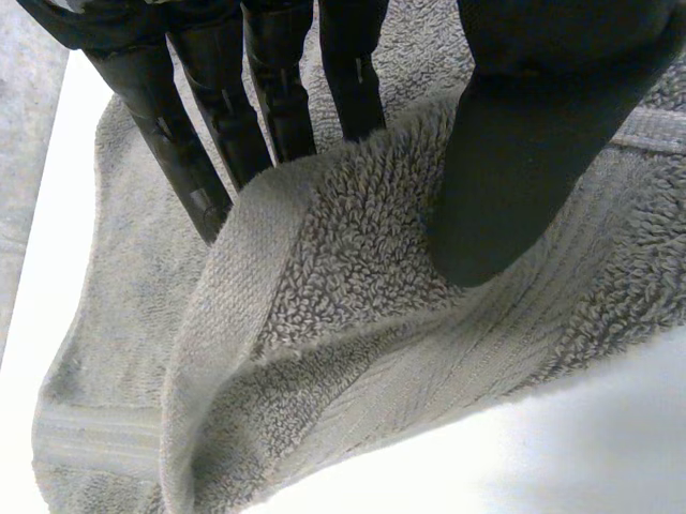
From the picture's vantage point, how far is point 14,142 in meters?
0.555

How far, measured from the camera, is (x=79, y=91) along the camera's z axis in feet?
1.764

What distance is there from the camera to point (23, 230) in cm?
54.0

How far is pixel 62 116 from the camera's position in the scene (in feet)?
1.868

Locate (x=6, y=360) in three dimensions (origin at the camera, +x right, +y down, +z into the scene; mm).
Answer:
(-388, 115, 480)

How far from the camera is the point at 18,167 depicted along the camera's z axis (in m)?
0.552

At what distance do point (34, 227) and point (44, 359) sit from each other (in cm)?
22.1

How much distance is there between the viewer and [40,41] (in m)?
0.609

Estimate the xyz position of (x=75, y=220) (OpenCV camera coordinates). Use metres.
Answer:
(-0.277, -0.042, 0.430)

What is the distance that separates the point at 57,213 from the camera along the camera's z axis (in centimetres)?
47.9

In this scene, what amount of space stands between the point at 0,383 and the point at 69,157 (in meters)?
0.273

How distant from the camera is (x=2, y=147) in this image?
1.782ft

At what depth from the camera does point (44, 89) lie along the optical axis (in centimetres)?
59.8

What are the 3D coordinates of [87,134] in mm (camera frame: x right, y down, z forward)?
(-291, -143, 473)
